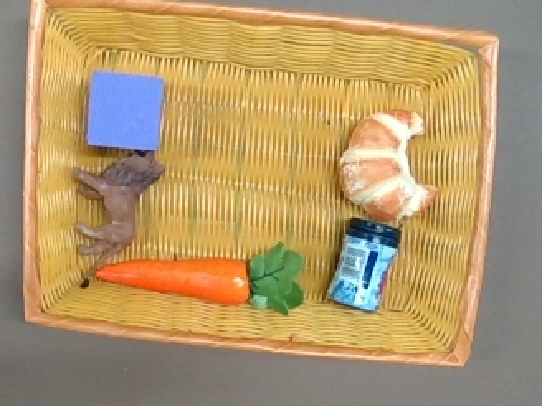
**Question:** How far away does pixel x=22, y=350 sit from the point where this was shot? Measure in mm.
**Answer:** 588

**Question:** Can you tell if pixel x=248, y=307 is more than 1000 mm away from the camera? (yes/no)
**Answer:** no

**Question:** What's the range from the camera to pixel x=22, y=137? Measure in mm.
**Answer:** 586

**Question:** Guess how far pixel x=123, y=177 is from the lens. Measure in mm.
**Answer:** 564

**Question:** Say the depth of pixel x=146, y=73. Measure in mm.
**Answer:** 589

**Question:** How far is pixel x=199, y=276 from me, looking through this camera? Measure in mm.
**Answer:** 578

**Question:** I'd like the distance from the camera to pixel x=166, y=17. Measure in mm.
**Answer:** 535

